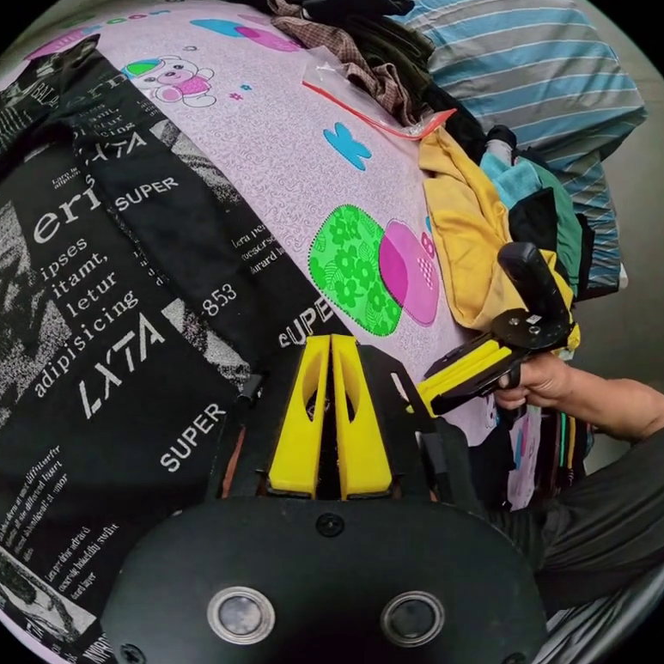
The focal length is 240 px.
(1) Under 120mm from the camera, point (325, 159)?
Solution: no
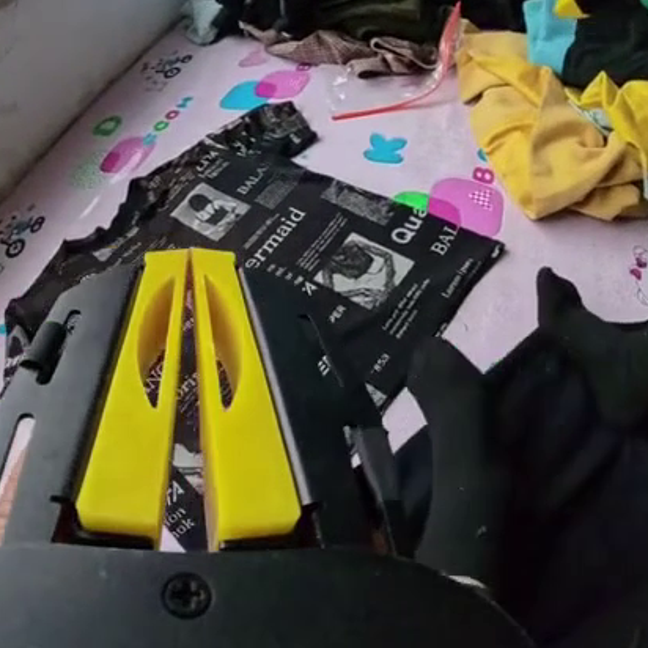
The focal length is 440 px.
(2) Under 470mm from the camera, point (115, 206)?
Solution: no
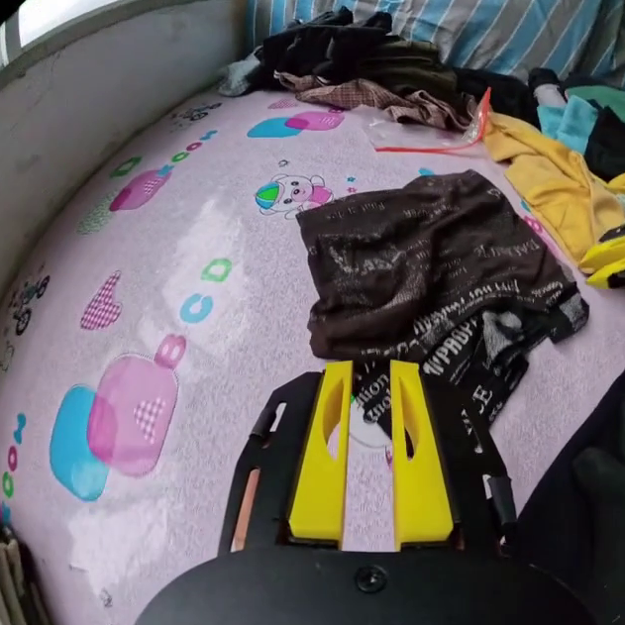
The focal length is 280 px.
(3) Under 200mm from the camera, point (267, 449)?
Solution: yes
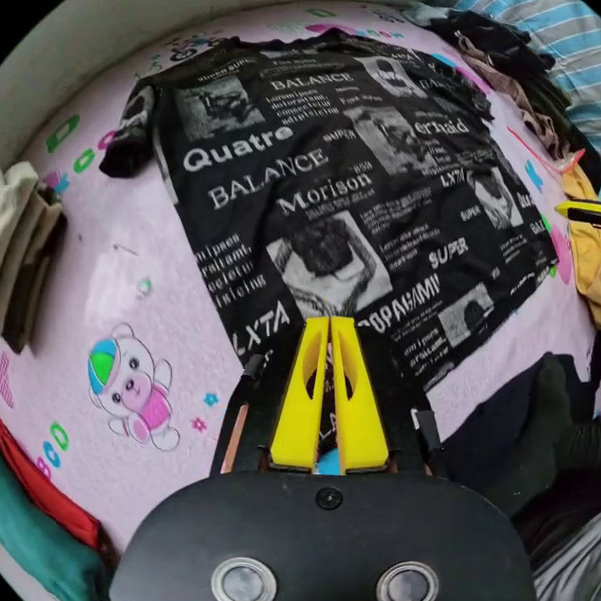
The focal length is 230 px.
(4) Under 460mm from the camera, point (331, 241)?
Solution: yes
